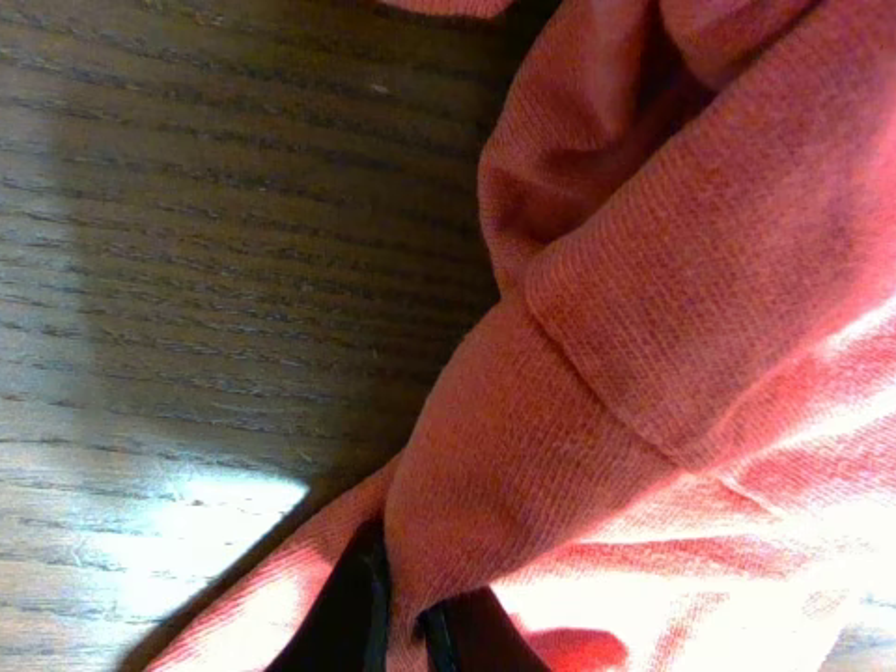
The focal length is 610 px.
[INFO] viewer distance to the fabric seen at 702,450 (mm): 83
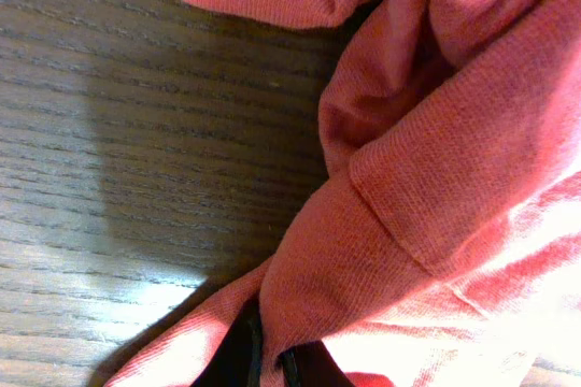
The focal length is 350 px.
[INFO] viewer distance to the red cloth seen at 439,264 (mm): 81
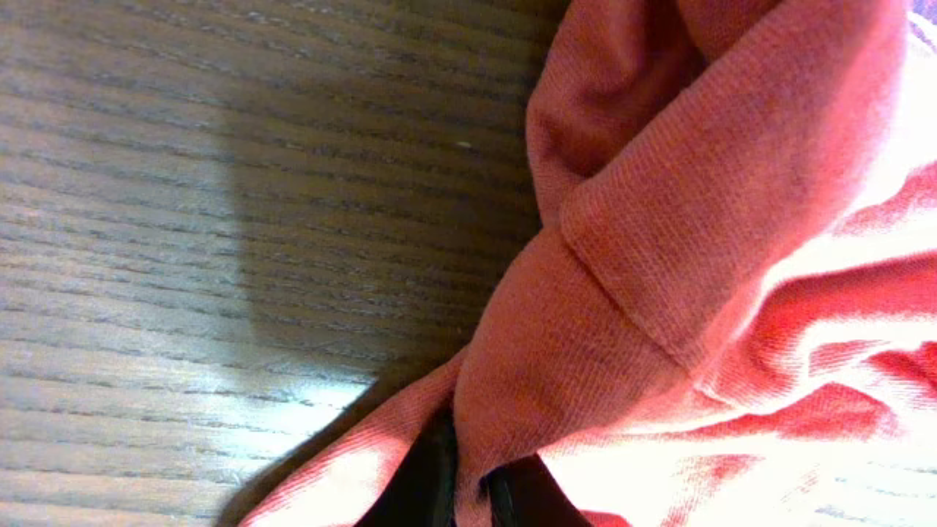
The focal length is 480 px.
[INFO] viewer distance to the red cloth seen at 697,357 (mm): 85
